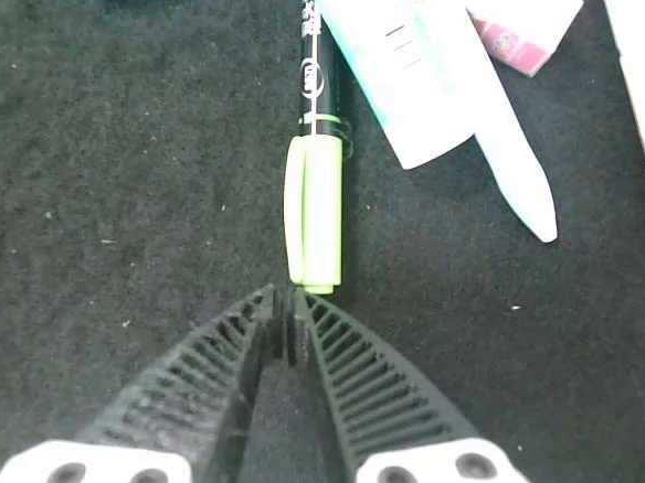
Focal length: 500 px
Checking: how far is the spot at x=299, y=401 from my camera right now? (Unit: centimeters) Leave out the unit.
13.8

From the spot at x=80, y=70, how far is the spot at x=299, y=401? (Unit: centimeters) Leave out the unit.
11.6

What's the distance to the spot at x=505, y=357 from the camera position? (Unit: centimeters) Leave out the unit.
13.6

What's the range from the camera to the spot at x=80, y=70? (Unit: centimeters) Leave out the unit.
14.7

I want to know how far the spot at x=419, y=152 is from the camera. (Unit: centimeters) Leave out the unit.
12.7

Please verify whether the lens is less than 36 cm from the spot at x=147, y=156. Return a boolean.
True

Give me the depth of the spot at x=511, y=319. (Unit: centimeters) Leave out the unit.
13.6

